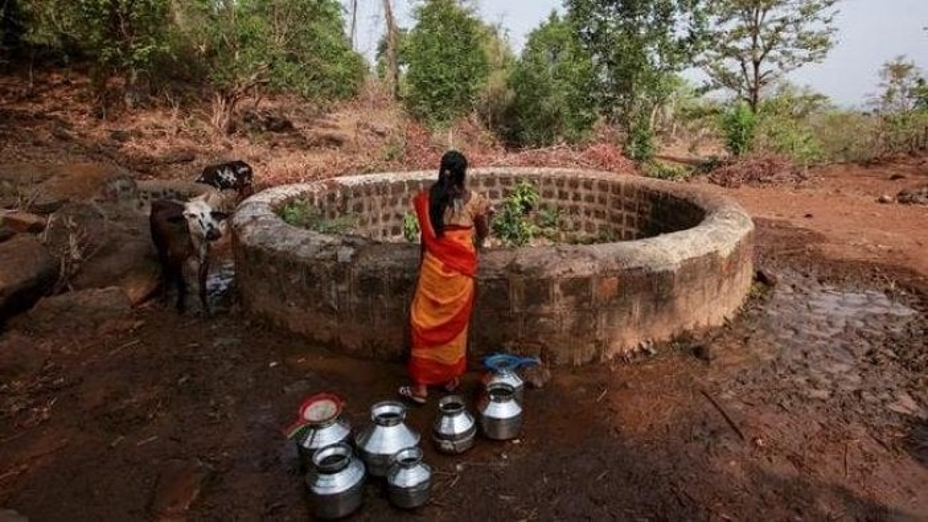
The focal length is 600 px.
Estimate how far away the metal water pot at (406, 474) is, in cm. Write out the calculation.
Endpoints: (409, 447), (409, 509)
Real size ≈ 29.5 cm
Size in the image = 509 - 447 = 62 px
Distance = focal length × real size / size in the image = 600 × 29.5 / 62 = 285.5 cm
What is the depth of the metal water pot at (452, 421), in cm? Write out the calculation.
Endpoints: (454, 394), (454, 454)
Real size ≈ 32.1 cm
Size in the image = 454 - 394 = 60 px
Distance = focal length × real size / size in the image = 600 × 32.1 / 60 = 321.0 cm
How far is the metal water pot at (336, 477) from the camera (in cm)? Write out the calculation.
Endpoints: (336, 444), (336, 520)
Real size ≈ 34.7 cm
Size in the image = 520 - 444 = 76 px
Distance = focal length × real size / size in the image = 600 × 34.7 / 76 = 273.9 cm
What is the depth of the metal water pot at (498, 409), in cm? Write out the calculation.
Endpoints: (501, 384), (501, 441)
Real size ≈ 31.7 cm
Size in the image = 441 - 384 = 57 px
Distance = focal length × real size / size in the image = 600 × 31.7 / 57 = 333.7 cm
